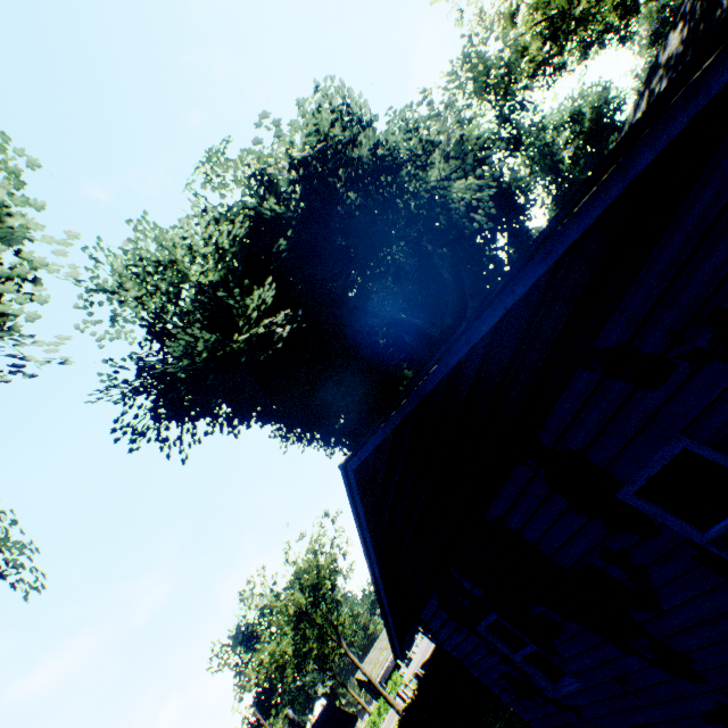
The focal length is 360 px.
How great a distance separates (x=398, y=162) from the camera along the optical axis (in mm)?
15875

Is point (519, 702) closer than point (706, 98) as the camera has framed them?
No

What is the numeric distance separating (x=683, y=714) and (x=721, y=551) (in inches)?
128

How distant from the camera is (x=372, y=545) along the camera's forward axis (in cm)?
700

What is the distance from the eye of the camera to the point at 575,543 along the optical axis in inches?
177

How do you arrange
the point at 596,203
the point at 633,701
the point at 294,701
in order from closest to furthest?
the point at 596,203 → the point at 633,701 → the point at 294,701

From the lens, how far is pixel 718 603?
371cm

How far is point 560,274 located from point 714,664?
482cm

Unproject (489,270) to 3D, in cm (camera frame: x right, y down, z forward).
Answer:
(779, -582, 2256)

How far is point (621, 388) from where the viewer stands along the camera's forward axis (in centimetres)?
329

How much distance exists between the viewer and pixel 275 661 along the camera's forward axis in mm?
53562

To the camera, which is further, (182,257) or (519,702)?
(182,257)

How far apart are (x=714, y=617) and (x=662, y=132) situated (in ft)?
15.7

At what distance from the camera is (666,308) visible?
2803mm

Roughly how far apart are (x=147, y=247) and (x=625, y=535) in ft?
64.8

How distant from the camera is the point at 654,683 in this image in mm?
4816

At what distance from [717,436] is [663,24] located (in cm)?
10745

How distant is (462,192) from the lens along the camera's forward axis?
1666cm

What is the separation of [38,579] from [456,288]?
21.1 meters

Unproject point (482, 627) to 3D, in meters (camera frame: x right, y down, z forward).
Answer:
(2.26, 5.00, 6.91)

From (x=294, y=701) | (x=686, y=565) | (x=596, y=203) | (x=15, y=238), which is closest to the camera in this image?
(x=596, y=203)

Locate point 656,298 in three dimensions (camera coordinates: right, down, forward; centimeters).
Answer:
(226, -50, 281)

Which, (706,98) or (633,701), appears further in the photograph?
(633,701)
